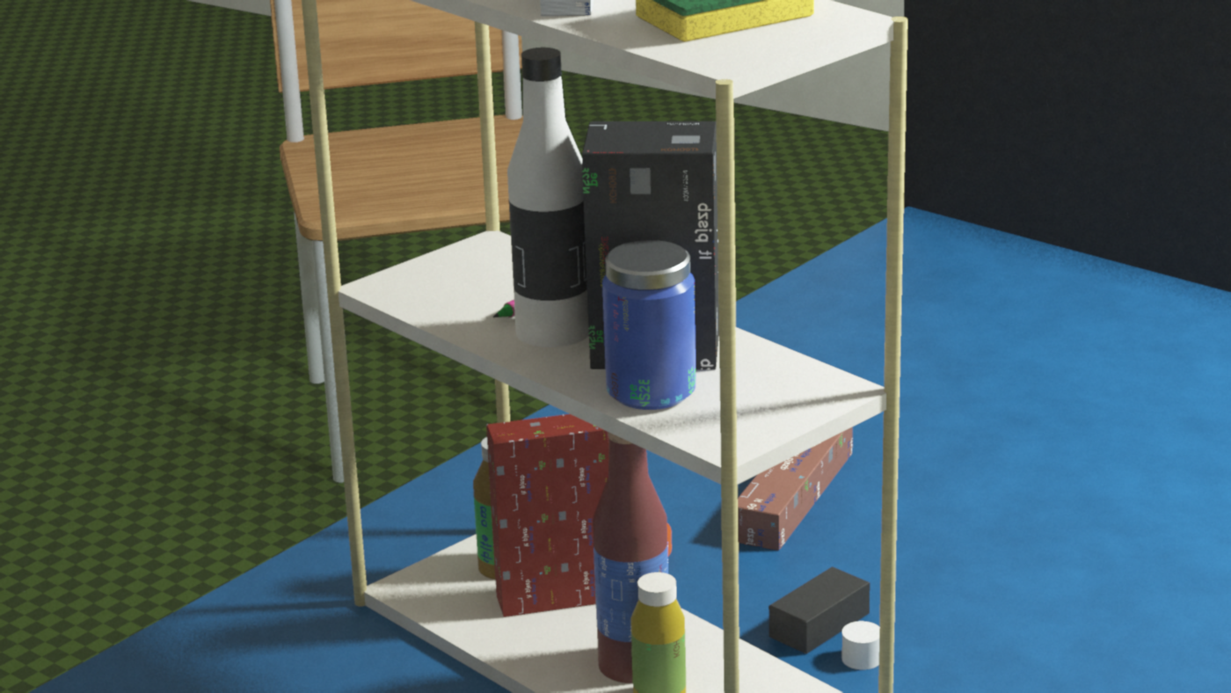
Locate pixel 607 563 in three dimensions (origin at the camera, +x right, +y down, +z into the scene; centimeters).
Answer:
(-0.7, 17.4, 198.4)

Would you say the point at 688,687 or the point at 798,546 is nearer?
the point at 688,687

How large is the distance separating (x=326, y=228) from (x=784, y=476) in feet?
1.713

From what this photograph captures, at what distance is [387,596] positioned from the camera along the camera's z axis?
2160mm

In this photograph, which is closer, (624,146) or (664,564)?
(624,146)

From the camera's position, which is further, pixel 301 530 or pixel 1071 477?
pixel 301 530

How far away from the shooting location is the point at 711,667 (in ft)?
6.702

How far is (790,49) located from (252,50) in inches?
180.32

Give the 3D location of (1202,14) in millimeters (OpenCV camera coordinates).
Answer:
(621, -351, 2613)

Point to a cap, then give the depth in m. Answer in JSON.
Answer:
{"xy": [861, 645], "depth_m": 2.048}

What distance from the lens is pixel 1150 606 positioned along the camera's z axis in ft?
7.002

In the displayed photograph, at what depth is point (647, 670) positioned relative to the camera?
6.461ft

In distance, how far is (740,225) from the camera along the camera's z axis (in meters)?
5.011

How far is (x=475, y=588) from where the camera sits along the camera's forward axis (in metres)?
2.168

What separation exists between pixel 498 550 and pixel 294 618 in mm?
202

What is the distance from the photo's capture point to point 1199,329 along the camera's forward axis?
2630 millimetres

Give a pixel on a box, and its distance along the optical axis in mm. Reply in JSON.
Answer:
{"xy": [652, 204], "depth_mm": 1833}

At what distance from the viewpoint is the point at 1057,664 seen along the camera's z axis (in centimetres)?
205.7

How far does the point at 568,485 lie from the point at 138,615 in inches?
70.83
